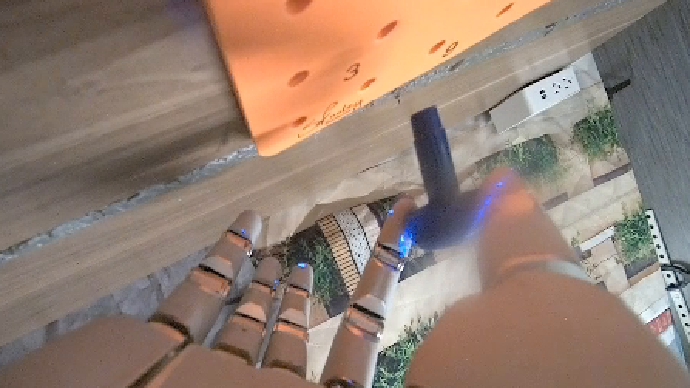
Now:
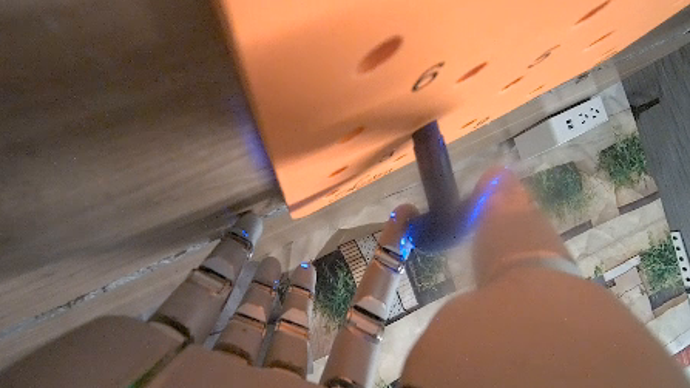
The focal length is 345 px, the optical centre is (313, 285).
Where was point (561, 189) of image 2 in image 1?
[536, 162]
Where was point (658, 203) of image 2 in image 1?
[631, 175]
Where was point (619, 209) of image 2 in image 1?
[593, 181]
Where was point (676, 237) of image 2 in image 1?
[650, 215]
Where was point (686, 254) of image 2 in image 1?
[659, 231]
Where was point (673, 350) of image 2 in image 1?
[648, 317]
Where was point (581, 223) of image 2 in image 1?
[557, 195]
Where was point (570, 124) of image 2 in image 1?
[543, 94]
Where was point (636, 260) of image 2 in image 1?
[611, 231]
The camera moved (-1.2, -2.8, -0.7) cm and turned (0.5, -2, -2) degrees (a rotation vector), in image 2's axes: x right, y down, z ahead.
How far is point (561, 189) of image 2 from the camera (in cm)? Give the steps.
Same point in image 1: (536, 162)
Lens distortion: small, but non-square pixels can throw off triangulation
Estimated depth: about 64.7 cm
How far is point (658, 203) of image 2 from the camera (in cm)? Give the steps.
Same point in image 1: (631, 175)
Lens distortion: small, but non-square pixels can throw off triangulation
Estimated depth: about 70.0 cm
